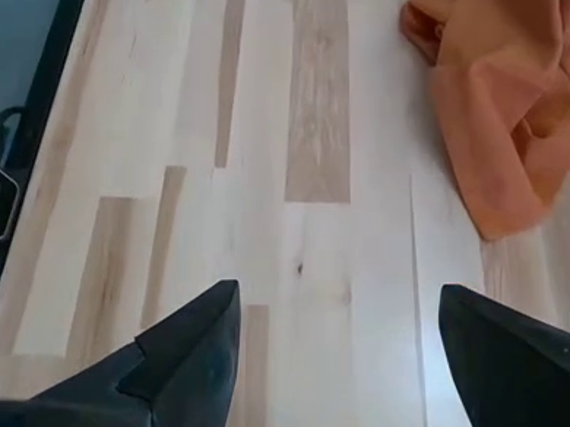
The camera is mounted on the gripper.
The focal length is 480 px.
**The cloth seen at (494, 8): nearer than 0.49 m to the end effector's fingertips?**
Yep

